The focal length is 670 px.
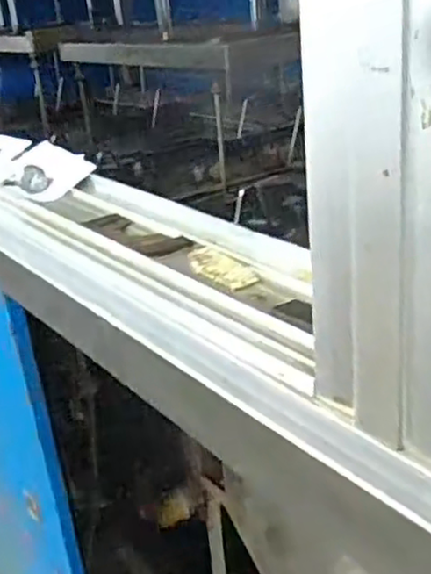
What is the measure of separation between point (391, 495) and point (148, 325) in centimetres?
19.7

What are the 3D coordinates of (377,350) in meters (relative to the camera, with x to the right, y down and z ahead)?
(0.068, 0.026, 0.281)

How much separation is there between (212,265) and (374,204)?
21.0 cm

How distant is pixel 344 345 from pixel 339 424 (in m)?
0.042

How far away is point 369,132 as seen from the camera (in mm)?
245

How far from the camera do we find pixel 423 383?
0.268 metres

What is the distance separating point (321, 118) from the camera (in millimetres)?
264

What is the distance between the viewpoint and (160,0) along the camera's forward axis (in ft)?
4.345

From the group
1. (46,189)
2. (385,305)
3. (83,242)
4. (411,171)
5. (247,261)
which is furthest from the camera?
(46,189)

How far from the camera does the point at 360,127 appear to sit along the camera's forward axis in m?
0.248

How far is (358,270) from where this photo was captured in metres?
0.274

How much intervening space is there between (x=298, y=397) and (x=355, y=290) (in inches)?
3.18

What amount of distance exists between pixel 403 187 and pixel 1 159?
0.623 m

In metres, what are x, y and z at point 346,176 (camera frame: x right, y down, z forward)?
(0.052, -0.044, 0.263)

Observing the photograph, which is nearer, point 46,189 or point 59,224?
point 59,224

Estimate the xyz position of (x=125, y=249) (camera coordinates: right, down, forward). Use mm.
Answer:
(-66, -27, 488)

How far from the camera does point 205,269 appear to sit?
452mm

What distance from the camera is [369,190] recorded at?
0.833 feet

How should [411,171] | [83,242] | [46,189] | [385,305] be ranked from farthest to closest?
[46,189], [83,242], [385,305], [411,171]

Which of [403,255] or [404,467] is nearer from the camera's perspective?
[403,255]

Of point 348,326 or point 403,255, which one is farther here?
point 348,326

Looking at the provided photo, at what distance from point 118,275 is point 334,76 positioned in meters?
0.258

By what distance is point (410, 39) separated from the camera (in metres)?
0.221
